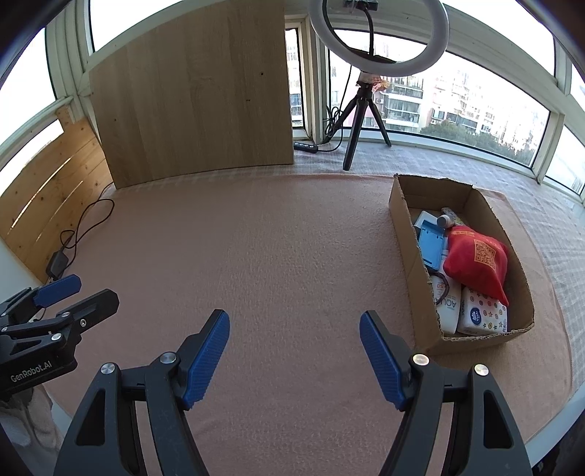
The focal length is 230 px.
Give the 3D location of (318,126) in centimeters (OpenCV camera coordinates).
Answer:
(6.1, -31.1, 48.6)

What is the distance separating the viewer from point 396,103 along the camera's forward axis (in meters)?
0.469

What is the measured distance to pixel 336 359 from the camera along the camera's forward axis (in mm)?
221

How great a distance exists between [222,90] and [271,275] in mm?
388

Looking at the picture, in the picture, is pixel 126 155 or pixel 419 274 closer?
pixel 419 274

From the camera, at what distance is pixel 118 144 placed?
0.426 meters

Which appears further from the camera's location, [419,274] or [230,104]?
[230,104]

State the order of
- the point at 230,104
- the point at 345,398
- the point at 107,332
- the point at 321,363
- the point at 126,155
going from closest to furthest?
the point at 345,398
the point at 321,363
the point at 107,332
the point at 230,104
the point at 126,155

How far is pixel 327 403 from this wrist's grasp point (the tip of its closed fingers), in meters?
0.135

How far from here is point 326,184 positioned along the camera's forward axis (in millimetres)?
408

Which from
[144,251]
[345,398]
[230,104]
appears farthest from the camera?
[230,104]

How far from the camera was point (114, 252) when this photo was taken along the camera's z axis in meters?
0.352

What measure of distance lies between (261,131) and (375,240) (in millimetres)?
320

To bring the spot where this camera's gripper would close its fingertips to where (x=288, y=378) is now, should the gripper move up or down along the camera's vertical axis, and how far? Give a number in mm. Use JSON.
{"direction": "down", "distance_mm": 93}

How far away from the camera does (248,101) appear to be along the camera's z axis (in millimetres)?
377

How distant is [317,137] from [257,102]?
7.35 inches

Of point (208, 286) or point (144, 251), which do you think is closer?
point (208, 286)

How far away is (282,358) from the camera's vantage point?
0.743ft

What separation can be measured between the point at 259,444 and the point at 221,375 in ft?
0.290

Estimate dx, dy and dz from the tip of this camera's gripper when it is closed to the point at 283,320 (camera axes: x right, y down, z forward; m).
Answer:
(-0.013, 0.040, 0.125)

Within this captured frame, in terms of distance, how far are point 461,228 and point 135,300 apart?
486mm

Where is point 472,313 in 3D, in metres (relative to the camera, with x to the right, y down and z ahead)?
(0.206, 0.068, 0.193)

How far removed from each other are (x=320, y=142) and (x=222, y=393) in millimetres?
558

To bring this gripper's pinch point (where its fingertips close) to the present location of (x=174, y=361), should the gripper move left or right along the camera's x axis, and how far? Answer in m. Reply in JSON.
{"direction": "left", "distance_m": 0.045}

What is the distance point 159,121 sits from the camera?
0.396 meters

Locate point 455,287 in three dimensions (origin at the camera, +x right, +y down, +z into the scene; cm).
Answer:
(19.1, 3.9, 21.6)

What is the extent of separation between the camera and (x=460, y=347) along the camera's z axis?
176 mm
